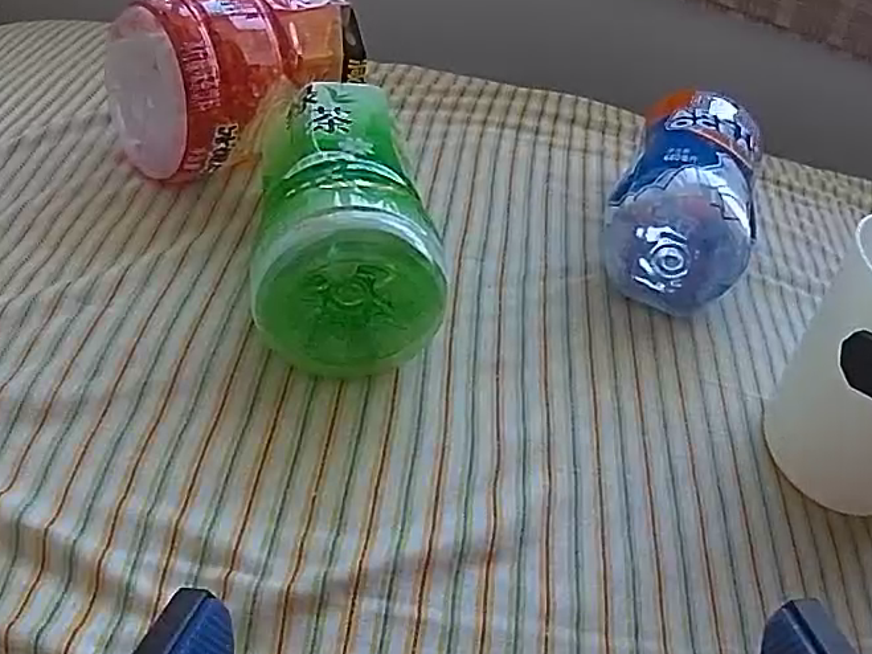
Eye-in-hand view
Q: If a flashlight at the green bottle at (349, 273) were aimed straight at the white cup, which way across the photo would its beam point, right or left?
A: right
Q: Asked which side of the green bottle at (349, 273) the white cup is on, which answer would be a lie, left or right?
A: left
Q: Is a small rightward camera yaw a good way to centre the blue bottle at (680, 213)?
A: yes
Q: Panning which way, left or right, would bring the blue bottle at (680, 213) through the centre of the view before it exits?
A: right
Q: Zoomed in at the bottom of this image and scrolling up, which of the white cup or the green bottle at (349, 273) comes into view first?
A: the white cup
